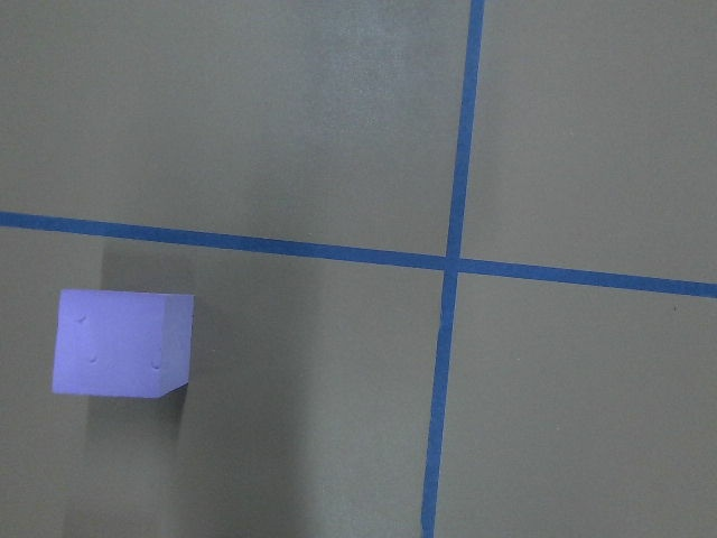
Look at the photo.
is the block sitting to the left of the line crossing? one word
Yes

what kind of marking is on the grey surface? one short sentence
Two straight blue lines cross each other on it.

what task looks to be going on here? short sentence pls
It's probably a block pick-up or placing task, though nothing is being gripped in view.

Planning a pinch grasp: is the purple block @ <120, 343> narrower than the 60 mm finger gap? (Y/N)
N

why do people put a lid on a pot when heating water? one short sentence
The lid traps heat and steam, so the water boils sooner.

